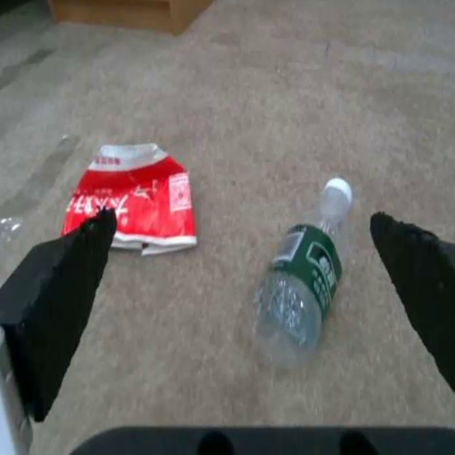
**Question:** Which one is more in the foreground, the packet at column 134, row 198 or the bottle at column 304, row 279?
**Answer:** bottle

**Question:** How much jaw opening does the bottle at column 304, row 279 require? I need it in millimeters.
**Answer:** 62

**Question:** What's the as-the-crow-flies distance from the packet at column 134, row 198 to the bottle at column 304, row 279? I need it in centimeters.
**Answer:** 21.3

